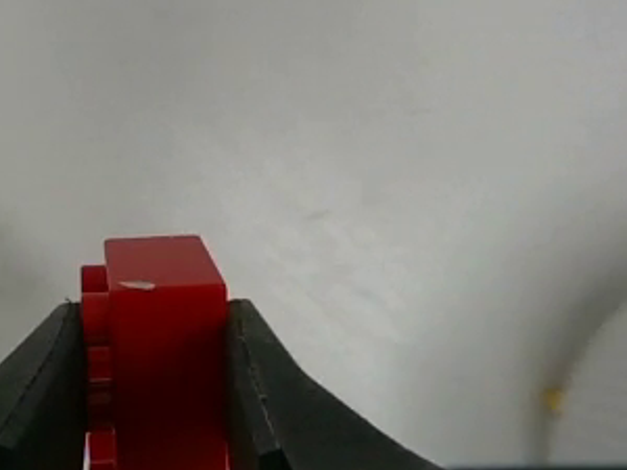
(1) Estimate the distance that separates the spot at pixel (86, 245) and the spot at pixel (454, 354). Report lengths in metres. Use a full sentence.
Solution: A string stretched from the spot at pixel (86, 245) to the spot at pixel (454, 354) would measure 0.129m.
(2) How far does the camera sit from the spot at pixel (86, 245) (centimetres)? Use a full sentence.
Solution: The spot at pixel (86, 245) lies at roughly 25.3cm from the camera.
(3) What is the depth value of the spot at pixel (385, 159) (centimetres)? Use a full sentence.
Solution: From the viewpoint of this photo, the spot at pixel (385, 159) is 28.3cm away.
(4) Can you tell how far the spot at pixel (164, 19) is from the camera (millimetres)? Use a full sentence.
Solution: The distance from the camera to the spot at pixel (164, 19) is 259mm.
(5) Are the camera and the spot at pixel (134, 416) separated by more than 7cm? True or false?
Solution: True
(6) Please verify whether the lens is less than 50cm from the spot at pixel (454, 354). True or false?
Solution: True
